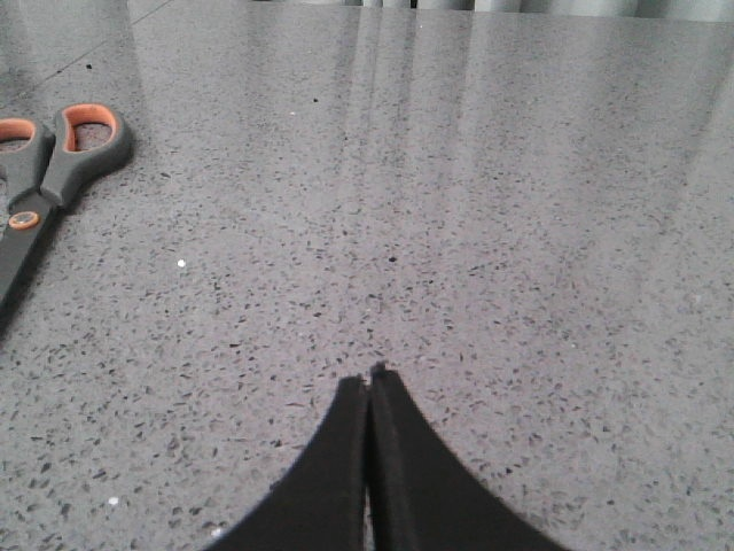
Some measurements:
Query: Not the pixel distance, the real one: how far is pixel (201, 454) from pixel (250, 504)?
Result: 2.1 centimeters
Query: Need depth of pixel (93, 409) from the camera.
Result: 16.3 centimeters
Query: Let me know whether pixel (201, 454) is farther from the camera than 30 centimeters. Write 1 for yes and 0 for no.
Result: 0
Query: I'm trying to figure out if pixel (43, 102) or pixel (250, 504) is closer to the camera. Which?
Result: Pixel (250, 504)
